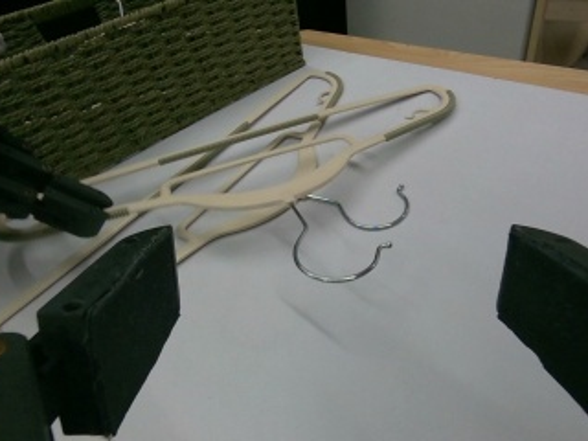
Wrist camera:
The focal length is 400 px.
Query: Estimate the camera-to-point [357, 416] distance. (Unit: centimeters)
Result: About 18.0 centimetres
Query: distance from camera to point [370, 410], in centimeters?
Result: About 18.0 centimetres
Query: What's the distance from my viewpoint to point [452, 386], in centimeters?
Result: About 18.1 centimetres
